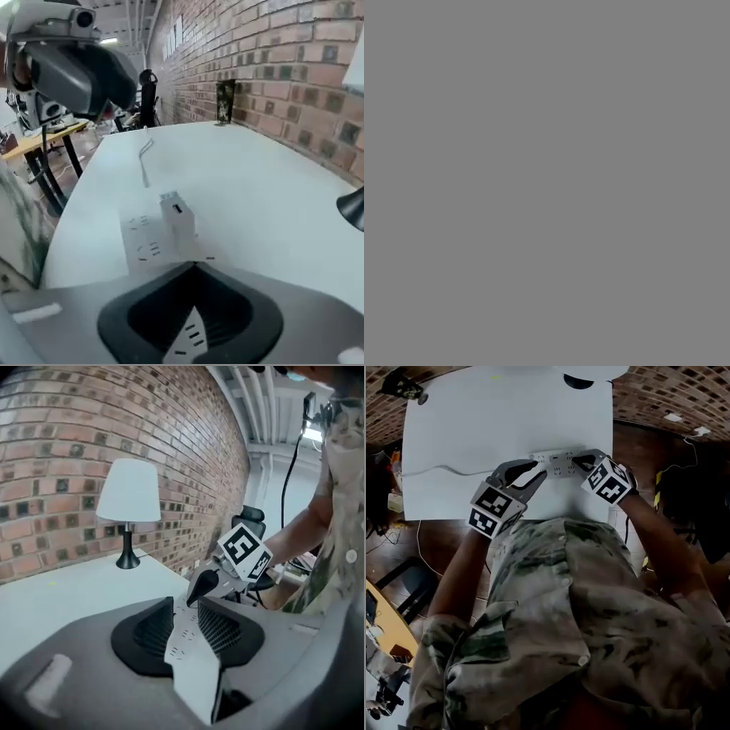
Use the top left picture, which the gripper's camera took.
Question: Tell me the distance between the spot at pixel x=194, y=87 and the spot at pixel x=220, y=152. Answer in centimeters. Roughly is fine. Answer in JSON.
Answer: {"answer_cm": 92}

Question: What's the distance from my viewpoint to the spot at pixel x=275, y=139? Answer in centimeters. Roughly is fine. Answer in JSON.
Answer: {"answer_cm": 45}

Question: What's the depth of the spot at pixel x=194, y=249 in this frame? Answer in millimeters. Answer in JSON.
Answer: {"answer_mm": 166}

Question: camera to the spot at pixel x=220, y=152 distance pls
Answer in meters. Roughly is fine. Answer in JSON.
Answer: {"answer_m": 0.39}

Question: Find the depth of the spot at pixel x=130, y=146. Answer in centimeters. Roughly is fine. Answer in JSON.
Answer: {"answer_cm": 48}

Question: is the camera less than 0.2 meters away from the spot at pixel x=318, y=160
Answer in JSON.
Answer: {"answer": false}

